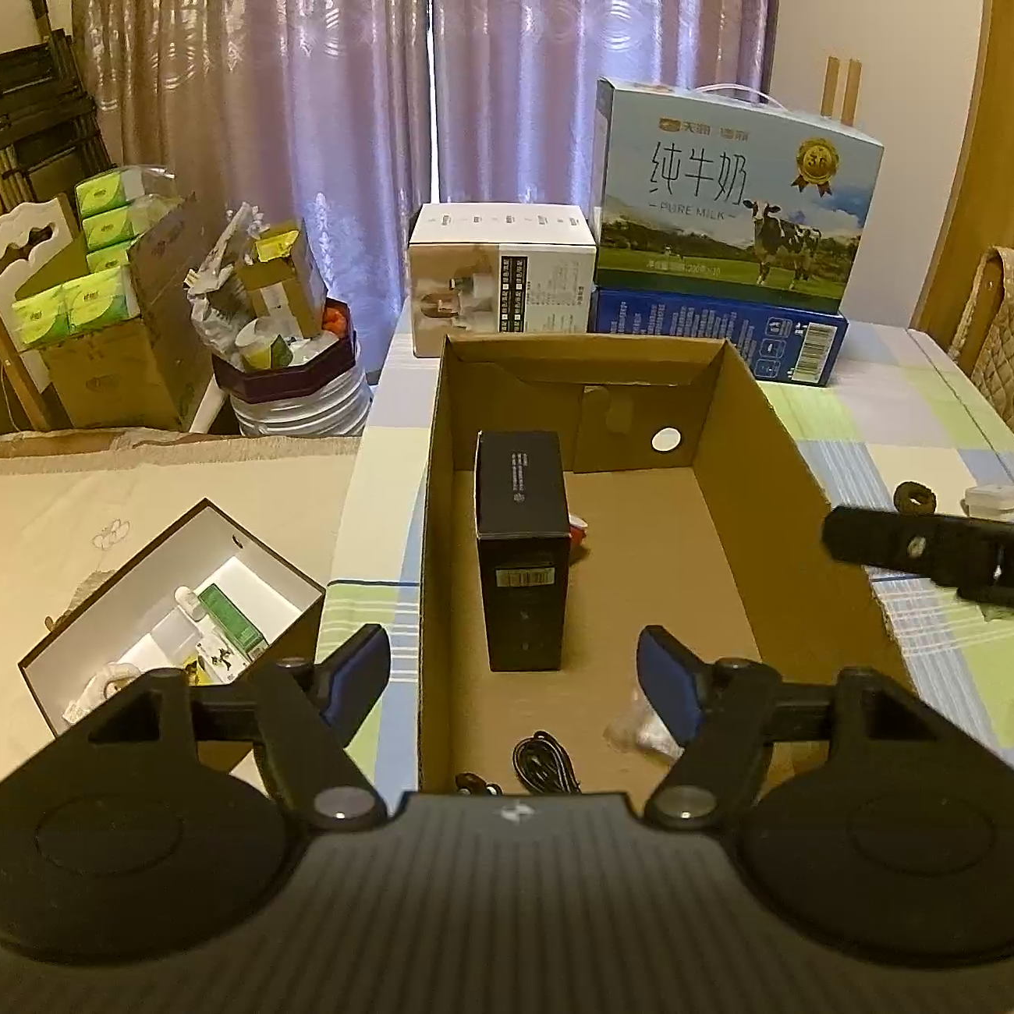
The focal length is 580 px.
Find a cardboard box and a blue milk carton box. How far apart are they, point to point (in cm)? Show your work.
Cardboard box: pixel (491, 269), depth ~ 53.3 cm
Blue milk carton box: pixel (716, 195), depth ~ 46.5 cm
Gap across the image ~ 21.7 cm
Depth gap = 53.3 - 46.5 = 6.8 cm
Straight-line distance = sqrt(gap across the image**2 + depth gap**2) = sqrt(21.7**2 + 6.8**2) = 22.7 cm
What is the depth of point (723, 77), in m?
1.099
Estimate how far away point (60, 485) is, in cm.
84.4
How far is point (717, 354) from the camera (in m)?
0.407
